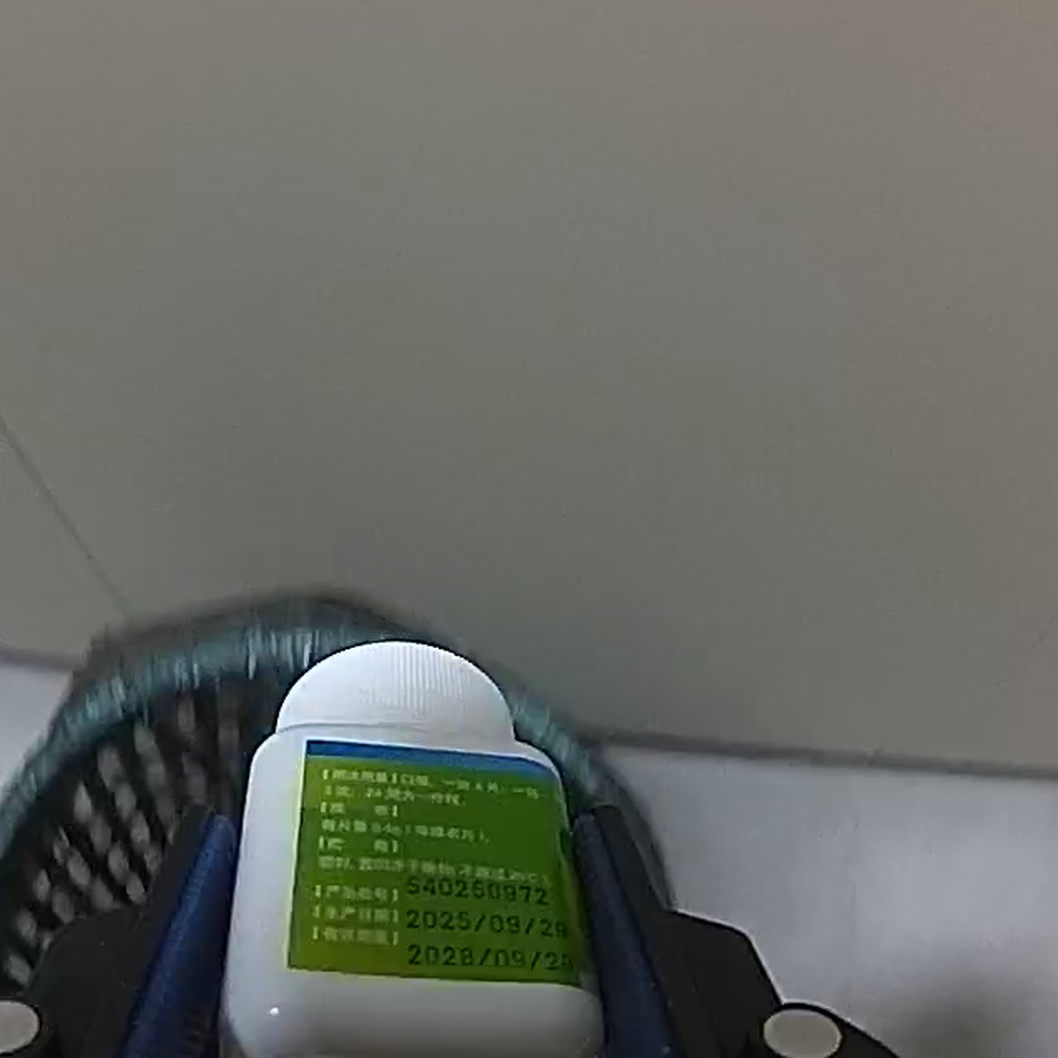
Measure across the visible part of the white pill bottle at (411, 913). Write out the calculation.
Real size: about 3.7 cm
Opposite edges: (232, 904), (581, 922)
Size in pixels = sqrt((581 - 232)^2 + (922 - 904)^2) = 349 px
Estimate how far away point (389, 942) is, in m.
0.100
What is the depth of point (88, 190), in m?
0.218
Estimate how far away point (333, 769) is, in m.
0.119
